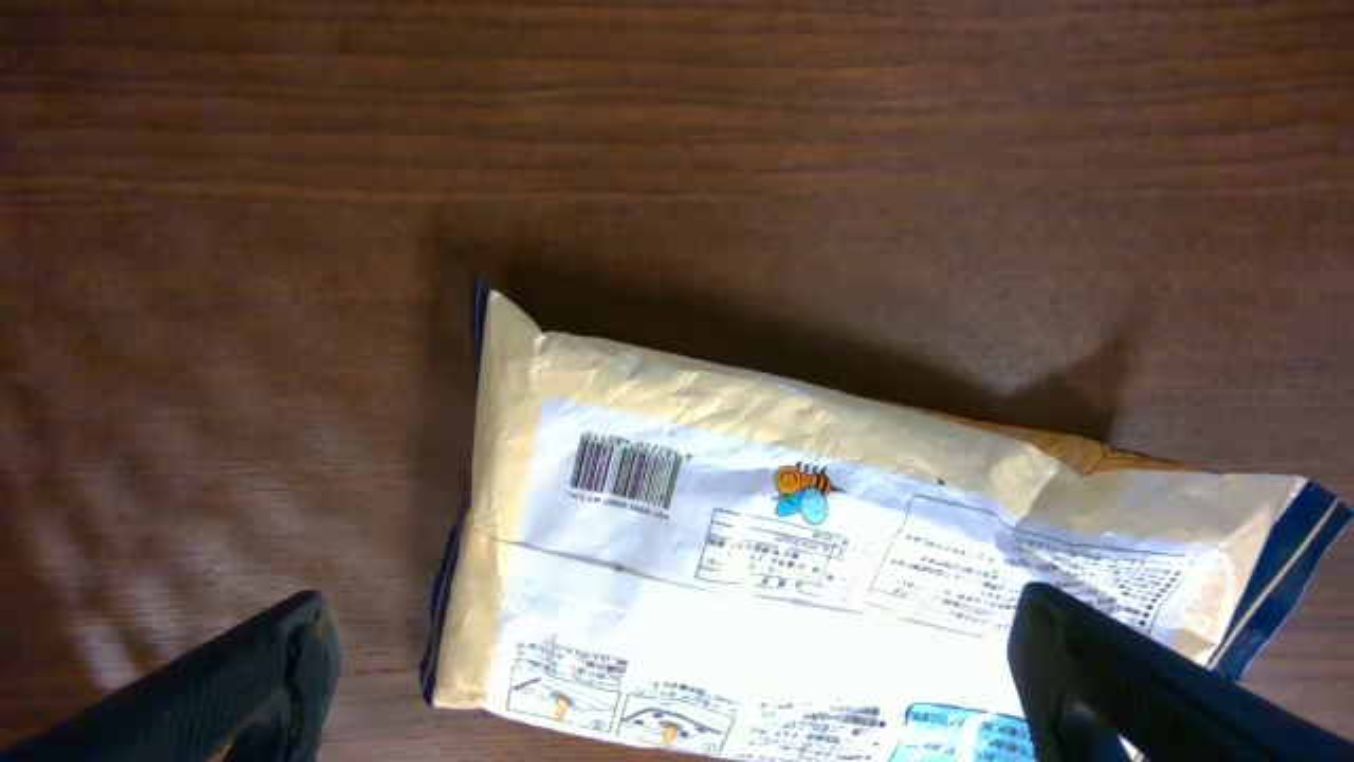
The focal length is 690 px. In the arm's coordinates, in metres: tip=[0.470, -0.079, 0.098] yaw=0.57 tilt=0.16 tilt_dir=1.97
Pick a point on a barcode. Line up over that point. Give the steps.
Barcode: pixel (627, 468)
Going straight down, the gripper lands at: (668, 438)
Gap right in the image: about -0.009 m
Gap up in the image: about -0.007 m
Image right, in the arm's axes = (cos(yaw), sin(yaw)) = (cos(0.57), sin(0.57)) = (0.842, 0.540)
Image up, in the arm's axes = (-sin(yaw), cos(yaw)) = (-0.540, 0.842)
Move = gap right * image right + gap up * image up = -0.009 * (0.842, 0.540) + (-0.007) * (-0.540, 0.842) = (-0.004, -0.011) m
Goal = tip + move = (0.470, -0.079) + (-0.004, -0.011) = (0.466, -0.090) m
Distance to move = sqrt((-0.004)^2 + (-0.011)^2) = 0.012 m
Lined up already (within 0.02 m)? 0.012 < 0.02, so yes
